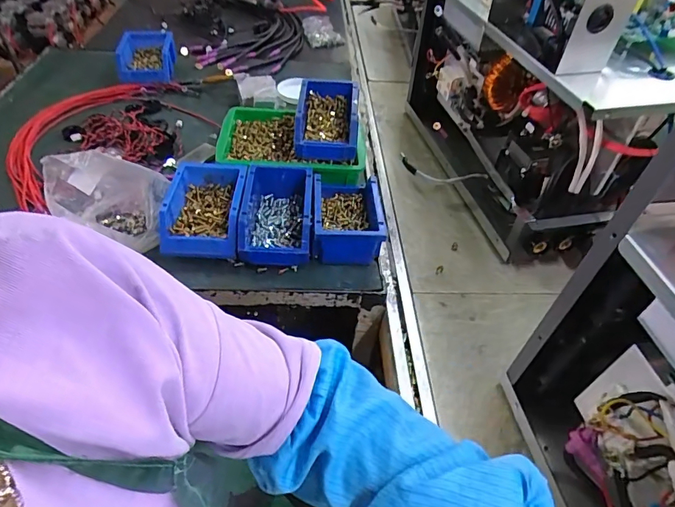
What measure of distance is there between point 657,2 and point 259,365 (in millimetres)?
766

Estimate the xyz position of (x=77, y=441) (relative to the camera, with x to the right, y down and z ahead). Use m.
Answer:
(-0.111, 0.080, 0.181)

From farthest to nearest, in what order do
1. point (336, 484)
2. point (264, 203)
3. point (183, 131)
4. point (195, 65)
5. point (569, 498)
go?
point (195, 65) > point (183, 131) > point (264, 203) > point (569, 498) > point (336, 484)

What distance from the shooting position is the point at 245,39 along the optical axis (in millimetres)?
1138

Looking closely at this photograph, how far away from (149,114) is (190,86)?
0.443 feet

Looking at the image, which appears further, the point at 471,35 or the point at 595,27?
the point at 471,35

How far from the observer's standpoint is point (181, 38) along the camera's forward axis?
3.649ft

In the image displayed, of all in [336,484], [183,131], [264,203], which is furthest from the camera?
[183,131]

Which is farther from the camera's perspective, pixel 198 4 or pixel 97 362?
pixel 198 4

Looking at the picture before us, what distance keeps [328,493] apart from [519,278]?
19.91 inches

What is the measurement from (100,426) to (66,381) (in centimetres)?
2.5

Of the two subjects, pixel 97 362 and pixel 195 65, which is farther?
pixel 195 65

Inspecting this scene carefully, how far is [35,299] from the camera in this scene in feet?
0.607

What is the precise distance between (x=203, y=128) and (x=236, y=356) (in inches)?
27.95

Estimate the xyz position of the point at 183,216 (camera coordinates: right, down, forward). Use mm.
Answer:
(-232, -55, 636)

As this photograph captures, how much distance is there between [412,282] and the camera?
0.667 meters

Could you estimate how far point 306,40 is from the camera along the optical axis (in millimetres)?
1262

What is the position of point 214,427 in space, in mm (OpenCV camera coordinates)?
(-77, 109, 265)

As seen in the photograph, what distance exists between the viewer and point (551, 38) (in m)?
0.564

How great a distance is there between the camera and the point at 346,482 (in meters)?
0.294

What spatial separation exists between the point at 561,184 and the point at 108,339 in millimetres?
664

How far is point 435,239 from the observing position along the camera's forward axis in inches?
28.73

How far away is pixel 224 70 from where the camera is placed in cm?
101.8
